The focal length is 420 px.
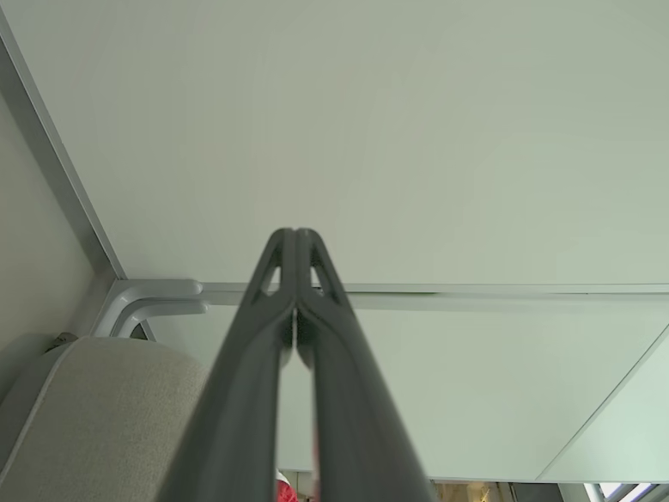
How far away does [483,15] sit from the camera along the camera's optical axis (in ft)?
1.819

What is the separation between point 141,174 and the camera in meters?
0.671

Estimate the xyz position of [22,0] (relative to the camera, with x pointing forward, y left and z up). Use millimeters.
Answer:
(495, 415, 337)

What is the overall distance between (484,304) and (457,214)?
24.1 cm

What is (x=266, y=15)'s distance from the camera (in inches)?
21.31

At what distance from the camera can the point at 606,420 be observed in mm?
1201

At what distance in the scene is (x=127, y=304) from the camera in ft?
2.800

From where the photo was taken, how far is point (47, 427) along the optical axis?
0.557 metres

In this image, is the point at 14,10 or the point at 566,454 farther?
the point at 566,454

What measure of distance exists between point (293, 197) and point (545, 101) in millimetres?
404

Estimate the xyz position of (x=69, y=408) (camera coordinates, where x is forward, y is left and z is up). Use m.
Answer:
(0.581, 0.399, -0.240)

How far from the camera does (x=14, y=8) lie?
0.499 m

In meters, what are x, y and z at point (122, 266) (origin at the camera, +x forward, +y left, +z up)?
(0.798, 0.428, -0.032)

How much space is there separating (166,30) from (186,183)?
24.1 cm

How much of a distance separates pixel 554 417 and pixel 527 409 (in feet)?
0.309

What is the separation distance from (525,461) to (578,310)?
706 mm

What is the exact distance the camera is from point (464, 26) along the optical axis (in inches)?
22.15

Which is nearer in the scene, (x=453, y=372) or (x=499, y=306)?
(x=499, y=306)

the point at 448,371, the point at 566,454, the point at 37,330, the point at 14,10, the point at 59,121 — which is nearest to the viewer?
the point at 14,10

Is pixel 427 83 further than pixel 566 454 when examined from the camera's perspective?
No

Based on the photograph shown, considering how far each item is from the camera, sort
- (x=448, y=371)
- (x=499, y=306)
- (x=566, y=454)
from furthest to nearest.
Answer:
(x=566, y=454) → (x=448, y=371) → (x=499, y=306)

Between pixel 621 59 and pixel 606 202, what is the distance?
0.243 metres

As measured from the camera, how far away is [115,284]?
2.719ft
